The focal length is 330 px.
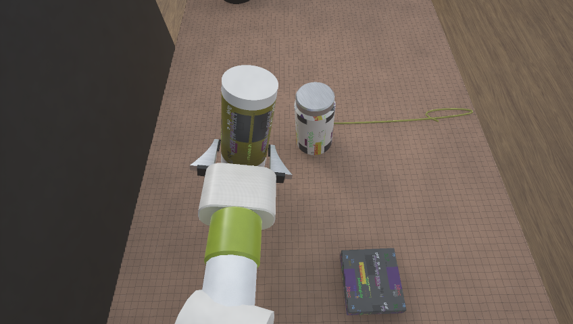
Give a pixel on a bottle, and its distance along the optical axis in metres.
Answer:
(246, 114), 0.382 metres

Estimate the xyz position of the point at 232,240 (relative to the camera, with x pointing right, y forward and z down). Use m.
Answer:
(-0.055, 0.334, 0.080)

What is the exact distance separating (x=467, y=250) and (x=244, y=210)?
0.328m

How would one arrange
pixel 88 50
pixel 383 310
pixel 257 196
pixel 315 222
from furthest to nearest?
pixel 88 50
pixel 315 222
pixel 383 310
pixel 257 196

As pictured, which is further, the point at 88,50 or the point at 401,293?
the point at 88,50

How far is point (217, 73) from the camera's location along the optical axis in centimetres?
68.4

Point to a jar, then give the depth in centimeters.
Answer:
[314, 117], 47.8 centimeters

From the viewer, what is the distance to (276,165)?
43.8 cm

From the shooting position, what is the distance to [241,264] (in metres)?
0.324

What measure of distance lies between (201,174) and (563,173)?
5.715 feet

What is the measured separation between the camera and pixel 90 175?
0.737 metres

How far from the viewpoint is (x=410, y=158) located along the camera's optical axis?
1.806 feet

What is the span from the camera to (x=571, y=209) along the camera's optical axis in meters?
1.410

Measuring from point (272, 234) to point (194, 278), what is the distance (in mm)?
126

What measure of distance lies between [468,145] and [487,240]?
6.50 inches

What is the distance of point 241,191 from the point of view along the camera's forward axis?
37.9 centimetres

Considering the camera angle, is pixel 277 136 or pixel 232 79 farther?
pixel 277 136

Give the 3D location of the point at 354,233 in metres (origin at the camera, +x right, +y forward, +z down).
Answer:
(0.101, 0.490, 0.106)

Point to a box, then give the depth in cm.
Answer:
(371, 282), 42.7 cm

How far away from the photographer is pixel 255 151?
17.17 inches
